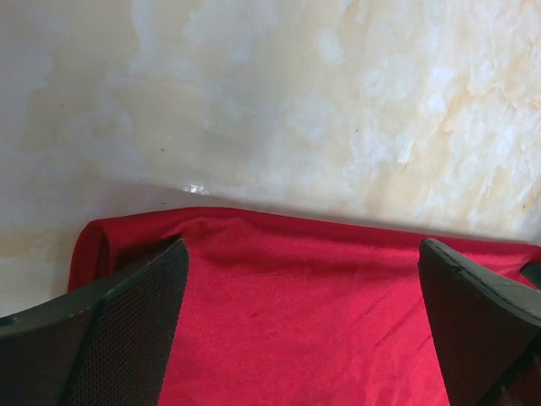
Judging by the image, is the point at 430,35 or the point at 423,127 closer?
the point at 430,35

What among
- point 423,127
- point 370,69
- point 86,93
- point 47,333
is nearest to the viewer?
point 47,333

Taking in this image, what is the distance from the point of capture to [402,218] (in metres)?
0.249

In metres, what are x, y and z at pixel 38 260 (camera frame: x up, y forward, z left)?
(-0.019, 0.137, 0.076)

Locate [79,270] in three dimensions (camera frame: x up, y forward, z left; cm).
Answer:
(-2.3, 14.2, 6.6)

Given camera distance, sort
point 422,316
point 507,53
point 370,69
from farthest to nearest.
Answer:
point 422,316 → point 507,53 → point 370,69

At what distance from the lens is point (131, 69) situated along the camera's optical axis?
13.2 cm

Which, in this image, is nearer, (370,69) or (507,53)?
(370,69)

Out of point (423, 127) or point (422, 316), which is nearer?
point (423, 127)

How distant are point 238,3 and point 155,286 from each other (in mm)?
102

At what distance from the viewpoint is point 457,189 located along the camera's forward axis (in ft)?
0.908

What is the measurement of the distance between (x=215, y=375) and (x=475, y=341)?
0.139 meters

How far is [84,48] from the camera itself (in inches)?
4.83

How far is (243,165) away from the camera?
168mm

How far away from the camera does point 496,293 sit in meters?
0.089

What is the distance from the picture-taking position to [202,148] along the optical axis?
0.155 meters

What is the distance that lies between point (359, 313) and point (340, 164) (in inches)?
4.37

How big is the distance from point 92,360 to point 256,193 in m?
0.104

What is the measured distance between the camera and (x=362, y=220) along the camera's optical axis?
0.226 metres

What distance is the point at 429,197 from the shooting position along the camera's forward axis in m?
0.259

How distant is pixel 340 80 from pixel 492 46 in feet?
0.436

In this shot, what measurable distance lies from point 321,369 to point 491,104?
0.215m

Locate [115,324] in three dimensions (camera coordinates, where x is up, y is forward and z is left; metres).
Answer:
(-0.028, 0.095, 0.036)
